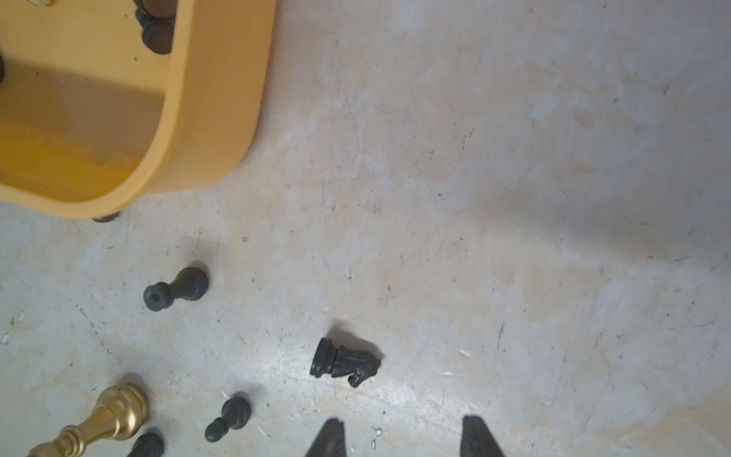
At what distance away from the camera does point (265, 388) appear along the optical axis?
0.693 feet

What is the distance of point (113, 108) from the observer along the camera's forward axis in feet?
0.714

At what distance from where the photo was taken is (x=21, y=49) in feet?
0.767

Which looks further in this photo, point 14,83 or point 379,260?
point 14,83

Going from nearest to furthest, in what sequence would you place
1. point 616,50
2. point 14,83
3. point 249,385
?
point 616,50, point 249,385, point 14,83

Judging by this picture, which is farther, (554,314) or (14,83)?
(14,83)

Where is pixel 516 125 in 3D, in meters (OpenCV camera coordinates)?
(0.066, -0.042, 0.153)

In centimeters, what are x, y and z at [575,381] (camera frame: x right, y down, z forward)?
(9.3, 6.2, 15.8)

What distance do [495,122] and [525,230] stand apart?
4.6cm

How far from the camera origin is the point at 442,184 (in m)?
0.167

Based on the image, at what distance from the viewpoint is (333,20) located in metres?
0.174

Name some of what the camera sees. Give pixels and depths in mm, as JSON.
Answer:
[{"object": "table", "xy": [627, 147], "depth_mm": 140}, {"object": "black knight", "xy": [345, 362], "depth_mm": 183}]

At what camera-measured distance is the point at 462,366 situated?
0.571 ft

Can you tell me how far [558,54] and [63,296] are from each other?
0.302 metres

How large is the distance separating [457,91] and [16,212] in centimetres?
27.6

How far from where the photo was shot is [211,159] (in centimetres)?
16.1

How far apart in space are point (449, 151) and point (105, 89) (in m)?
0.192

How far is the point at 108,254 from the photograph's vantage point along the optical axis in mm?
236
